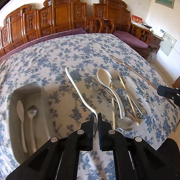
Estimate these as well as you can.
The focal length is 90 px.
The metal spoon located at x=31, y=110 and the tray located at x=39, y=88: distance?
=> 0.070 metres
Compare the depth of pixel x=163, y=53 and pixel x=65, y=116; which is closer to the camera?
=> pixel x=65, y=116
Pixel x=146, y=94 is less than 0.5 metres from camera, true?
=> yes
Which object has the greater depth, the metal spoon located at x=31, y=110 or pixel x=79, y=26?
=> pixel x=79, y=26
